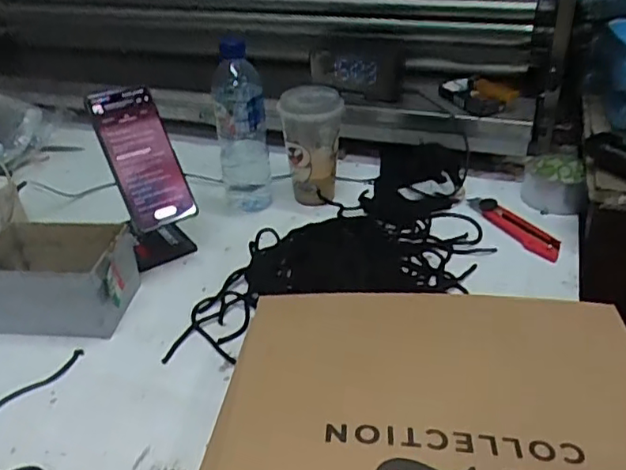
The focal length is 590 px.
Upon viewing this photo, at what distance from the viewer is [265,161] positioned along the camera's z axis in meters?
0.805

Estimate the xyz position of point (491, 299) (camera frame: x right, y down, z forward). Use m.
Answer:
(0.162, 0.059, 0.539)

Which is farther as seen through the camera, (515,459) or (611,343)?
(611,343)

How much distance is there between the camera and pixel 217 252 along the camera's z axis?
72.3 cm

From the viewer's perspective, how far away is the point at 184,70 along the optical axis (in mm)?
1072

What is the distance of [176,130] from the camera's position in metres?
1.072

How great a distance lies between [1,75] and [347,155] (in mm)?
771

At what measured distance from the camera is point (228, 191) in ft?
2.780

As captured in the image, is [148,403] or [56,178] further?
[56,178]

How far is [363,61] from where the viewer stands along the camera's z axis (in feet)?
2.887

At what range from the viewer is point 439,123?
821mm

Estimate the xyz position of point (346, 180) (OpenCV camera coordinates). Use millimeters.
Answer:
(49, -80, 871)

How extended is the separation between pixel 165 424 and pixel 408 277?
30.4cm

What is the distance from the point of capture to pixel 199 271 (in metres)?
0.697

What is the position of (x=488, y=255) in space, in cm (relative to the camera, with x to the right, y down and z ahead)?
(20.7, 2.5, 69.9)

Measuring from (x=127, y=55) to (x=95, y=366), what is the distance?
0.727 meters

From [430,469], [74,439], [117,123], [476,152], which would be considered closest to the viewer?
[430,469]

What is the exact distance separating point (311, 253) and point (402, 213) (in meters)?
0.151

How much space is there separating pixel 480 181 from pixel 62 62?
2.803ft

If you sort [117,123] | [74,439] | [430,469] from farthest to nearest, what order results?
1. [117,123]
2. [74,439]
3. [430,469]

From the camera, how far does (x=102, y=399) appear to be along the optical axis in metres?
0.544

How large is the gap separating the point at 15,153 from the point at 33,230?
368 millimetres

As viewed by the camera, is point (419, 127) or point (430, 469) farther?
point (419, 127)
